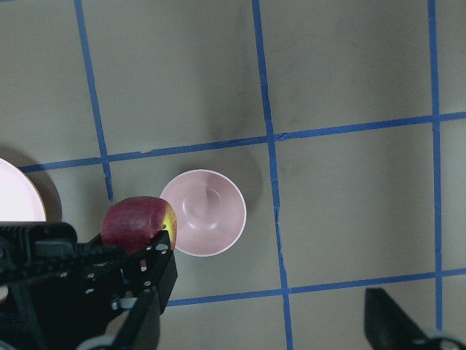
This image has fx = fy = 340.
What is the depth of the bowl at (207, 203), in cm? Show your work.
Actual size ≈ 12.0 cm
Edge pixels: (194, 170), (218, 253)
Size in pixels = √((218 − 194)² + (253 − 170)²) = 86 px
Depth = focal length × actual size / size in pixels = 340 × 12.0 / 86 = 47.4 cm
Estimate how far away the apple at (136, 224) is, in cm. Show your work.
Actual size ≈ 7.3 cm
Edge pixels: (102, 229), (175, 220)
Size in pixels = √((175 − 102)² + (229 − 220)²) = 74 px
Depth = focal length × actual size / size in pixels = 340 × 7.3 / 74 = 33.5 cm
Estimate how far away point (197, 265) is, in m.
0.518
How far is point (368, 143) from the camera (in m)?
0.483
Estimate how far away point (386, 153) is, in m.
0.484
